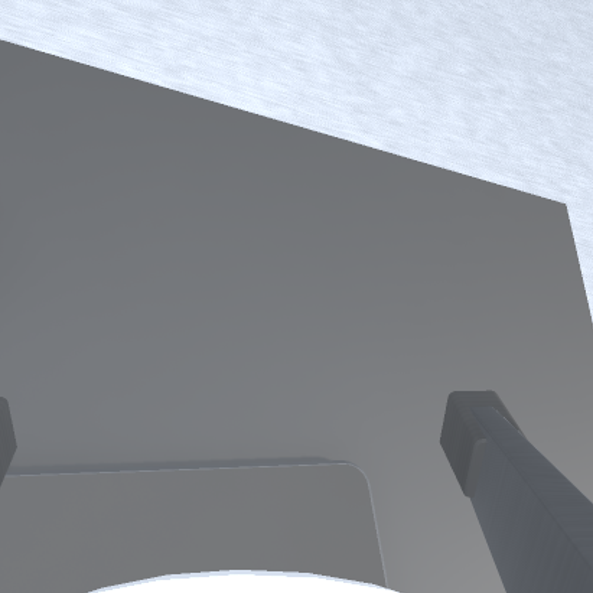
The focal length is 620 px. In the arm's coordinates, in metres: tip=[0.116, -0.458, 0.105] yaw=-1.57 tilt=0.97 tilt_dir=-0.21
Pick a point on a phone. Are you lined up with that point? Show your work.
Phone: at (163, 531)
Where the gripper would land if it went straight down: (143, 495)
Error right in the image: about 0.008 m
Error up in the image: about -0.012 m
Image right, in the arm's axes = (cos(yaw), sin(yaw)) = (cos(-1.57), sin(-1.57)) = (0.001, -1.000)
Image up, in the arm's axes = (-sin(yaw), cos(yaw)) = (1.000, 0.001)
Move = error right * image right + error up * image up = 0.008 * (0.001, -1.000) + (-0.012) * (1.000, 0.001) = (-0.012, -0.008) m
New position = tip + move = (0.116, -0.458) + (-0.012, -0.008) = (0.104, -0.466) m
Length of the move = sqrt((-0.012)^2 + (-0.008)^2) = 0.014 m
Lined up (within 0.02 m)? 0.014 < 0.02, so yes
